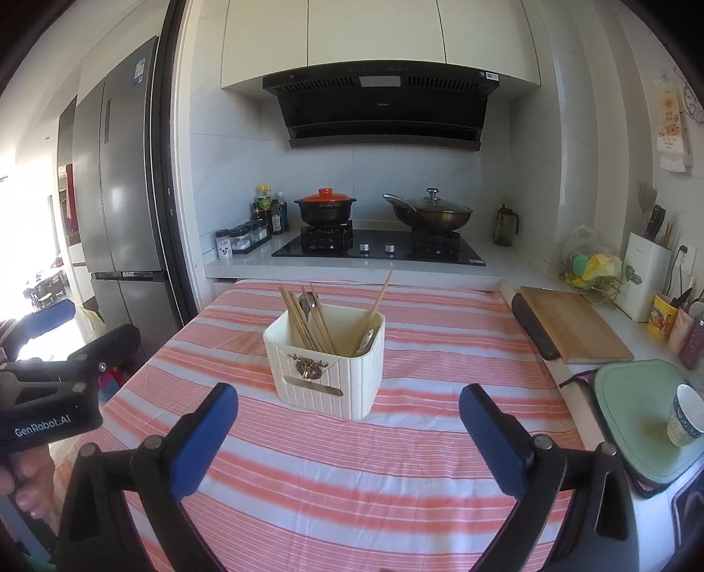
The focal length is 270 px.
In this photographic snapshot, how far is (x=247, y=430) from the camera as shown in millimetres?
360

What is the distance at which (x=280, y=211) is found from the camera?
125.7 cm

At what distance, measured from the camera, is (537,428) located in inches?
12.55

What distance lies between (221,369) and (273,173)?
1.129 m

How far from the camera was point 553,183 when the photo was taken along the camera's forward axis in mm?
667

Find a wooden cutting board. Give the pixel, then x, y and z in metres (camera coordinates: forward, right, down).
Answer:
[570, 326], at (0.438, 0.484, 0.048)

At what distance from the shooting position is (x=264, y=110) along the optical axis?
1.101m

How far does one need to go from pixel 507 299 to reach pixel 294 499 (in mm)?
717

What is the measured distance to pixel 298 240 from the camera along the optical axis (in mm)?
1116

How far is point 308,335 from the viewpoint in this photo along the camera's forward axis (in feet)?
1.423

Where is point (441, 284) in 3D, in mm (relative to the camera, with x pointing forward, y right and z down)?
(776, 283, -58)

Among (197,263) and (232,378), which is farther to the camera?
(197,263)

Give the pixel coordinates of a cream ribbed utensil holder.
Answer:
[328,372]

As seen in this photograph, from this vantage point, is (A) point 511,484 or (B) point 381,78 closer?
(A) point 511,484

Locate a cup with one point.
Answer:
[684,414]

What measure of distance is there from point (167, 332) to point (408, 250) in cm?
108.9

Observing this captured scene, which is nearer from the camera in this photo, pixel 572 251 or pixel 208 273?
pixel 572 251

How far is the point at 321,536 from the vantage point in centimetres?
22.1

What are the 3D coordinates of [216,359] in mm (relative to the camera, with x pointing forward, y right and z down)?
(506, -272, 115)

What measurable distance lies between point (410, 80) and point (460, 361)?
978 millimetres
